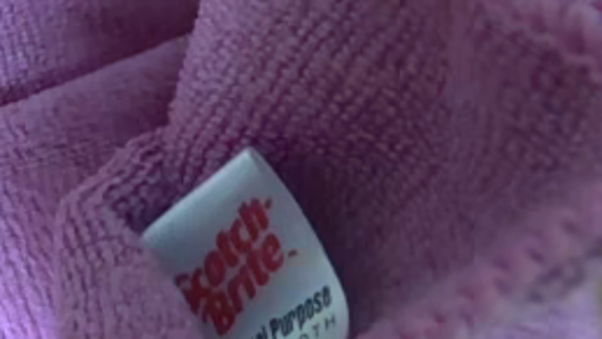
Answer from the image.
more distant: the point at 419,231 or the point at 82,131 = point at 82,131
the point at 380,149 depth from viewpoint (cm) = 11
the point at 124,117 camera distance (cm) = 13
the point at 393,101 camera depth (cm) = 11
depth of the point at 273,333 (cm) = 11
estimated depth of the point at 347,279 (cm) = 11
